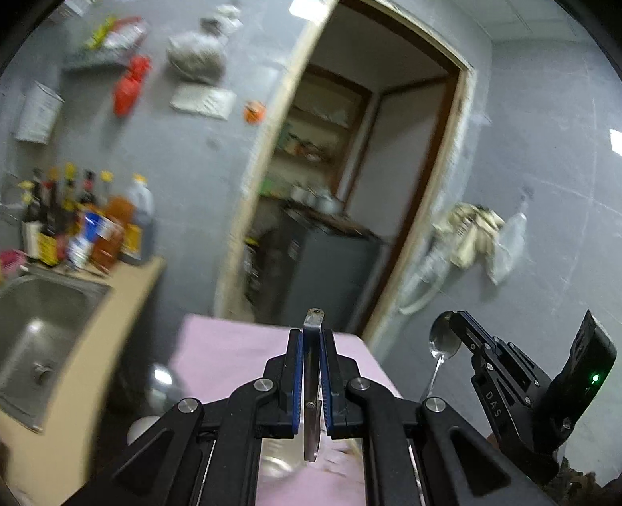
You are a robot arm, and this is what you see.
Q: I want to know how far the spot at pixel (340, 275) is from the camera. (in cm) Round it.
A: 138
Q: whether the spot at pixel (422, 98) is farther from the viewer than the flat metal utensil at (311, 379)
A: Yes
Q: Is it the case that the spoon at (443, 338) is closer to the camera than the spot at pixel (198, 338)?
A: Yes
